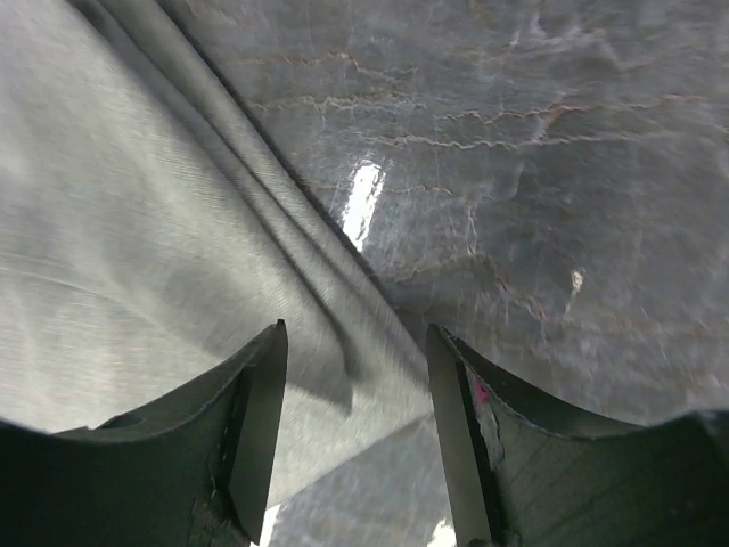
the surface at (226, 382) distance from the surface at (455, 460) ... 2.3 in
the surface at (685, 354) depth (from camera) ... 5.8 in
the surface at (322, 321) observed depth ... 6.8 in
